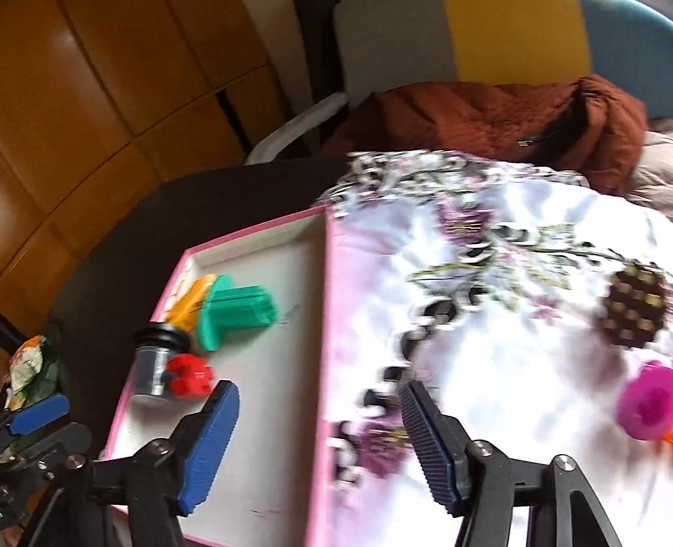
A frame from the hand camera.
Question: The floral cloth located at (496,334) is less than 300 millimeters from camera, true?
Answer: yes

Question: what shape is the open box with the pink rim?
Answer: Rectangular, with low sides

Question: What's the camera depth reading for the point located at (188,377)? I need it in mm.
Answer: 204

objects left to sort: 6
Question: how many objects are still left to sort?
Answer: There are 6 objects left to sort.

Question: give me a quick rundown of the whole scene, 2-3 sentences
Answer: A gripper with blue finger pads is reaching over a dark table partly covered by a flower-print cloth. An open box with pink edges sits on the left with a few colorful items inside, and a couple more objects lie on the cloth to the right. Behind the table there's a seat with a reddish-brown garment on it, and wooden paneling on the left.

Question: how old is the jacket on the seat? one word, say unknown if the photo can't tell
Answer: Unknown

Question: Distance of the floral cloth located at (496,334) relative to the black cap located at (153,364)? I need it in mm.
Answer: 268

